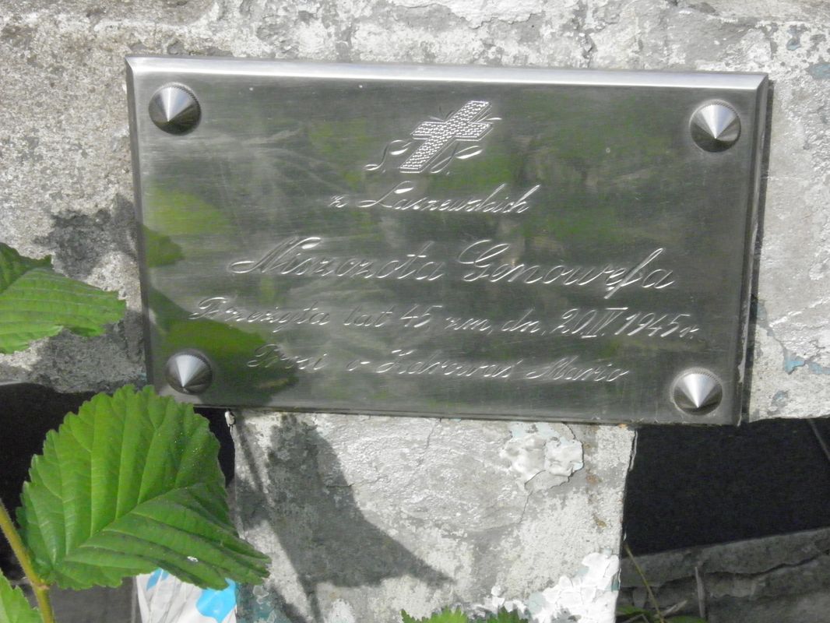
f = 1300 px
<question>What does the pointed screw @ (715, 126) measure across?
Options: 0.174 m | 0.036 m | 0.080 m | 0.017 m</question>
<answer>0.017 m</answer>
<question>Determine the length of the metal plaque @ (445, 236).
Options: 0.340 m | 0.210 m | 0.890 m | 0.550 m</question>
<answer>0.210 m</answer>
<question>open gripper how much for the green leaf @ (132, 498)?
Options: 0.057 m | 0.165 m | 0.282 m | 0.097 m</question>
<answer>0.057 m</answer>
<question>Which of the metal plaque @ (445, 236) or the green leaf @ (132, 498) is the shorter distance from the camera?
Options: the metal plaque | the green leaf</question>
<answer>the green leaf</answer>
